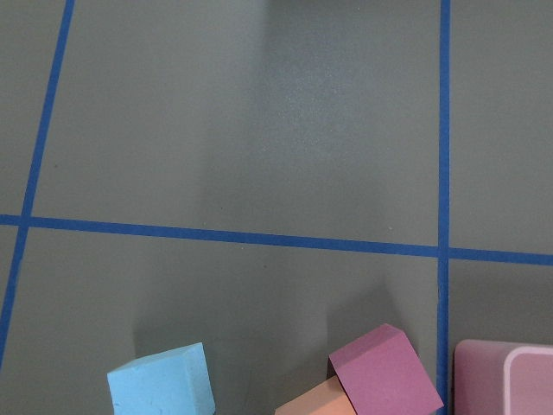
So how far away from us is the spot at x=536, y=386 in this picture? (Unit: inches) 14
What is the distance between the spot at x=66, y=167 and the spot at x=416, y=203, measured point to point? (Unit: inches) 14
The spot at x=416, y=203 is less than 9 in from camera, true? No.
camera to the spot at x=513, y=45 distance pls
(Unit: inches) 16
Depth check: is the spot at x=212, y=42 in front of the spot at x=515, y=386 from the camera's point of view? No.
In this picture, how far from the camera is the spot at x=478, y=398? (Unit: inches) 12
